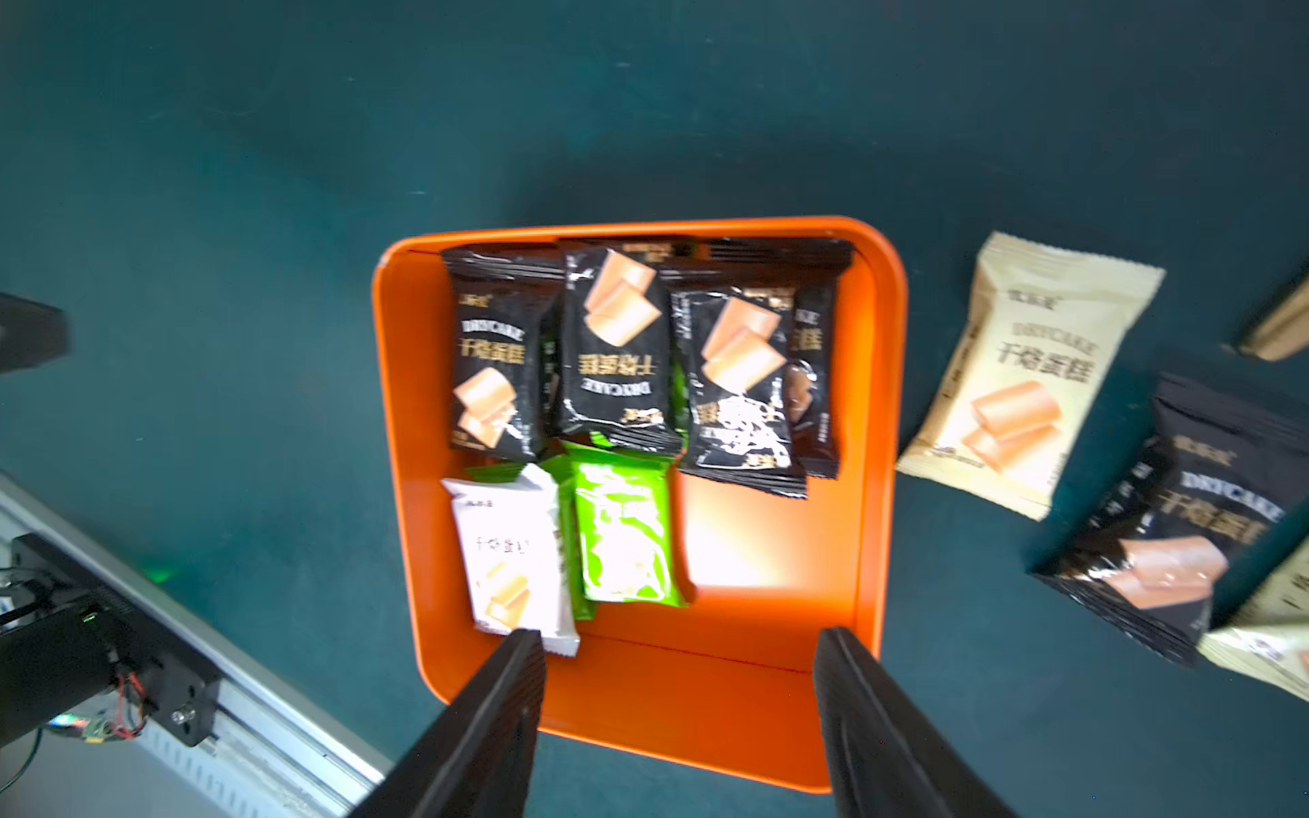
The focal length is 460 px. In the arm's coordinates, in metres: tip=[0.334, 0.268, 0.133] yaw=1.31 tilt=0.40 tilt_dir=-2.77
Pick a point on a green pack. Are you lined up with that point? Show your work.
Green pack: at (622, 538)
Going straight down, the gripper lands at: (736, 483)
Gap right in the image ≈ -0.050 m
Gap up in the image ≈ -0.023 m
Image right, in the arm's axes = (cos(yaw), sin(yaw)) = (cos(1.31), sin(1.31)) = (0.258, 0.966)
Image up, in the arm's axes = (-sin(yaw), cos(yaw)) = (-0.966, 0.258)
Move = gap right * image right + gap up * image up = -0.050 * (0.258, 0.966) + (-0.023) * (-0.966, 0.258) = (0.009, -0.054) m
Goal = tip + move = (0.334, 0.268) + (0.009, -0.054) = (0.343, 0.214) m
Distance to move = sqrt(0.009^2 + (-0.054)^2) = 0.055 m
Lined up (within 0.02 m)? 0.055 >= 0.02, so no
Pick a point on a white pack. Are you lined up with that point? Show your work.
White pack: at (508, 551)
Going straight down, the gripper lands at: (736, 483)
Gap right in the image ≈ -0.097 m
Gap up in the image ≈ -0.027 m
Image right, in the arm's axes = (cos(yaw), sin(yaw)) = (cos(1.31), sin(1.31)) = (0.258, 0.966)
Image up, in the arm's axes = (-sin(yaw), cos(yaw)) = (-0.966, 0.258)
Move = gap right * image right + gap up * image up = -0.097 * (0.258, 0.966) + (-0.027) * (-0.966, 0.258) = (0.001, -0.101) m
Goal = tip + move = (0.334, 0.268) + (0.001, -0.101) = (0.335, 0.167) m
Distance to move = sqrt(0.001^2 + (-0.101)^2) = 0.101 m
Lined up (within 0.02 m)? 0.101 >= 0.02, so no
